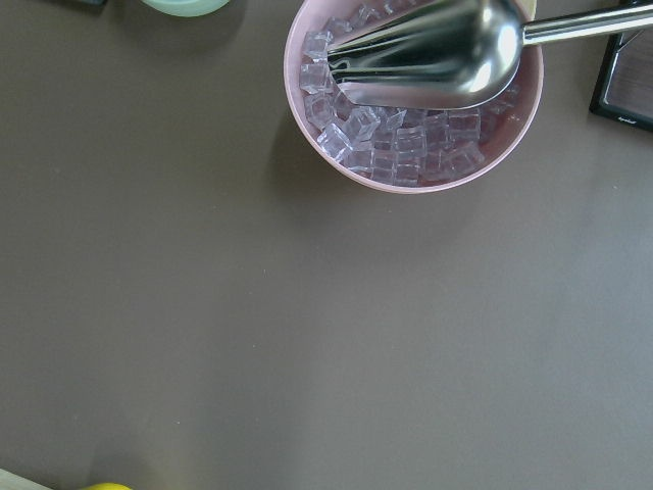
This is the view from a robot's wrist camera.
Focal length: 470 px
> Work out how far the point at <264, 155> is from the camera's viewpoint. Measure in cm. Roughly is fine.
about 45 cm
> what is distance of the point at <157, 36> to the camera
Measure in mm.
about 471 mm
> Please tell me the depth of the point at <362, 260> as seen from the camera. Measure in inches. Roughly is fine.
about 17 in
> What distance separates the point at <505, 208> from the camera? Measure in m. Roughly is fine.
about 0.44 m
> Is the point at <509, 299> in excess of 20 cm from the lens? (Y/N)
Y
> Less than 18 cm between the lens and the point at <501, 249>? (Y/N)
N
